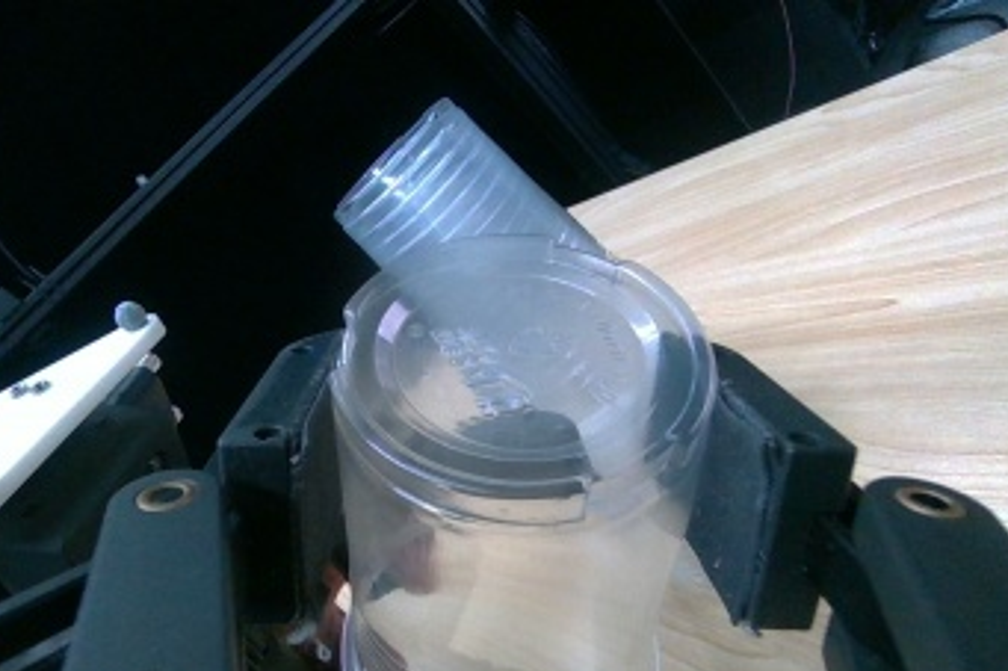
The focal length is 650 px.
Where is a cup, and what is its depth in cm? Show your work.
Location: (524, 370)
Opposite edges: (341, 472), (696, 472)
Apparent size = 696 - 341 = 355 px
Physical size ≈ 4.6 cm
Depth = focal length · physical size / apparent size = 650 · 4.6 / 355 = 8.4 cm
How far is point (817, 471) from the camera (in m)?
0.071
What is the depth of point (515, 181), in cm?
18.9
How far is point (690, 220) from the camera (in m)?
0.436
